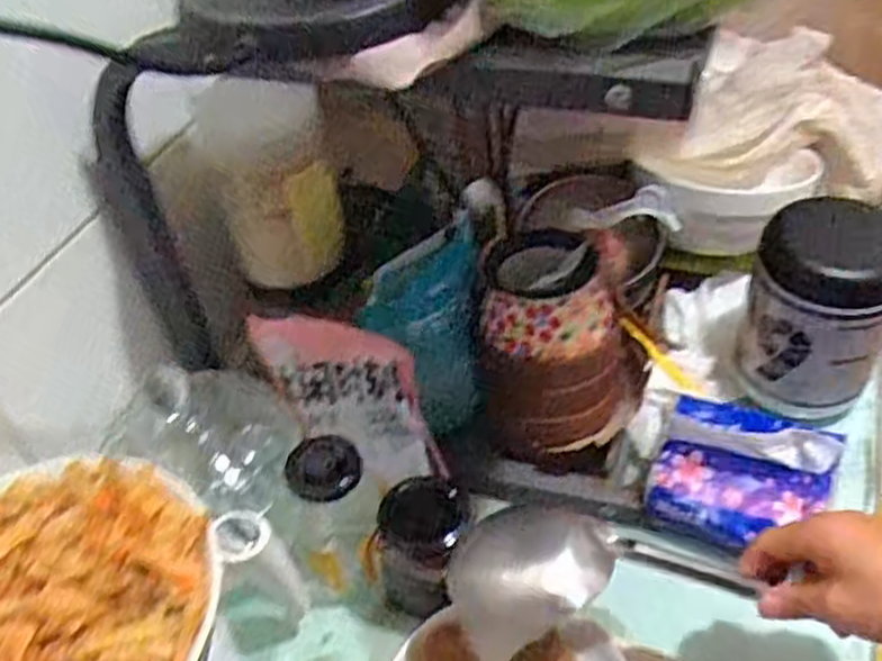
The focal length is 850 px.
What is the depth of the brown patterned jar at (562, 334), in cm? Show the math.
Endpoints: (562, 230), (562, 467)
True size ≈ 17.3 cm
Apparent size = 467 - 230 = 237 px
Distance from the camera = focal length * true size / apparent size = 850 * 17.3 / 237 = 62.0 cm
